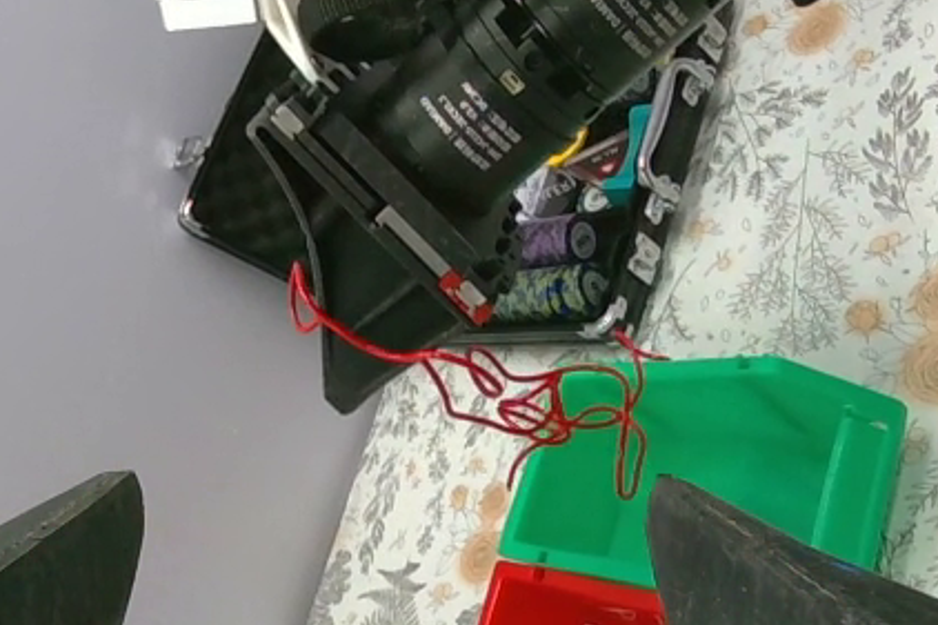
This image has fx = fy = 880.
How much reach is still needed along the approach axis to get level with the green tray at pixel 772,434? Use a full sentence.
The green tray at pixel 772,434 lies ahead of the gripper tips, along the gripper axis, by 20.6 cm.
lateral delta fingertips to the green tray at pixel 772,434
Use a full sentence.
For the fingers to line up with the green tray at pixel 772,434, the hand should shift 20.3 cm to the right.
